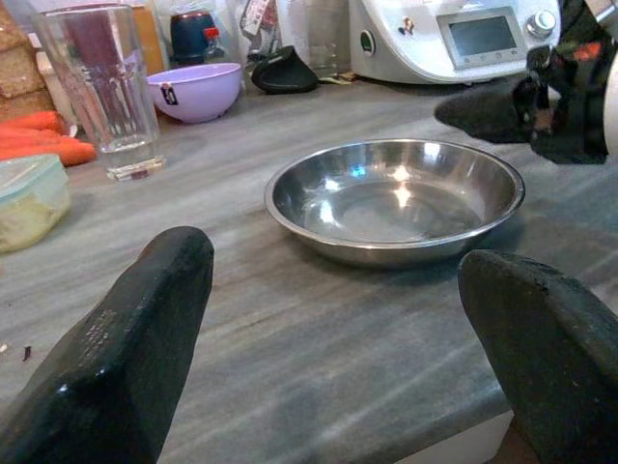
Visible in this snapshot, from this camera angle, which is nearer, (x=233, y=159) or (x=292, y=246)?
(x=292, y=246)

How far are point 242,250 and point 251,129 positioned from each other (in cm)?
28.0

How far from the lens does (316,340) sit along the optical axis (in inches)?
7.12

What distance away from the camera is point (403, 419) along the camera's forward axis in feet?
0.480

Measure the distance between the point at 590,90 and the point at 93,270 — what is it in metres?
0.299

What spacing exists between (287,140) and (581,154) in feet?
0.968

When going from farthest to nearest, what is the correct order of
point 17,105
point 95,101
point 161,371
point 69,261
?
point 17,105, point 95,101, point 69,261, point 161,371

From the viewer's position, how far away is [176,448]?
0.471 feet

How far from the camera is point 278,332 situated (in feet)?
0.617

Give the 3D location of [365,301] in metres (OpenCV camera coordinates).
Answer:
(0.027, 0.035, 0.200)

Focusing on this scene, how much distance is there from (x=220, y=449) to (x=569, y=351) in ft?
0.404

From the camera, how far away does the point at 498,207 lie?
0.235 m

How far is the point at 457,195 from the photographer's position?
0.917 feet

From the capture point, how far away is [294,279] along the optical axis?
22.2cm

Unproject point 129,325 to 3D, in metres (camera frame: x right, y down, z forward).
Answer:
(-0.029, 0.015, 0.062)

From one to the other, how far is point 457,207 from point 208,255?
21.2cm

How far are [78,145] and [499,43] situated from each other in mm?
550

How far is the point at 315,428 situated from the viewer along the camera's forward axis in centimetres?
14.5

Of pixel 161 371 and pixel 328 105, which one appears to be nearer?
pixel 161 371

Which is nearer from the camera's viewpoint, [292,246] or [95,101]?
[292,246]

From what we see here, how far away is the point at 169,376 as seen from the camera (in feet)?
0.241

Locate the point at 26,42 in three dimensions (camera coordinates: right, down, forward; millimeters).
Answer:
(-385, -255, 528)

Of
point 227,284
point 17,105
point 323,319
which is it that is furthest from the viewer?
point 17,105
